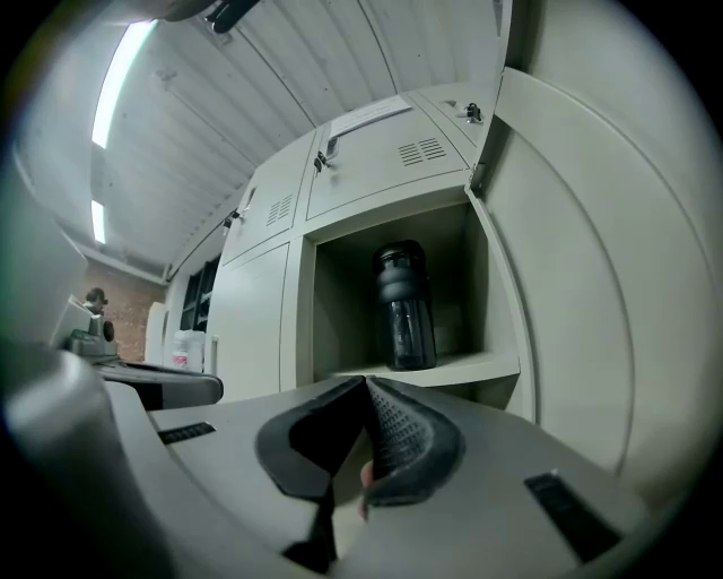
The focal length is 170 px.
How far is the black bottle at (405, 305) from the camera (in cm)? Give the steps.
True size ≈ 7.9 cm
Opposite edges: (377, 308), (430, 303)
Size in the image = √((430 - 377)² + (308 - 303)²) = 53 px
Distance from the camera = focal length · true size / size in the image = 170 · 7.9 / 53 = 25.3 cm
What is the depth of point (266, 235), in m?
0.316
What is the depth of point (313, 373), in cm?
21.7
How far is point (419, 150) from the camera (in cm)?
22.6
